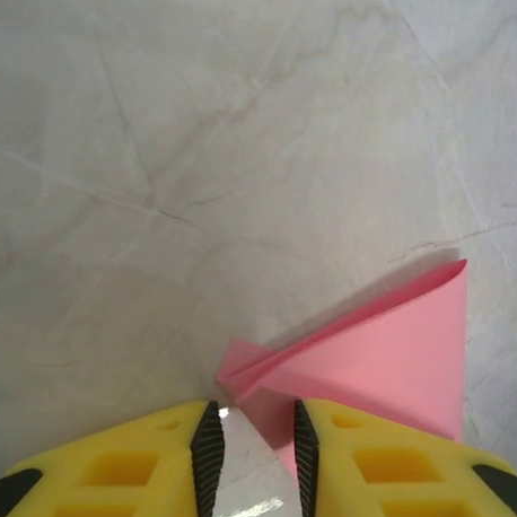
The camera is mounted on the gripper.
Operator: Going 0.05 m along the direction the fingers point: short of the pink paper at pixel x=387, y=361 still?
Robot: No
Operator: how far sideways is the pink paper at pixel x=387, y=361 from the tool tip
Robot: 1.4 in to the right
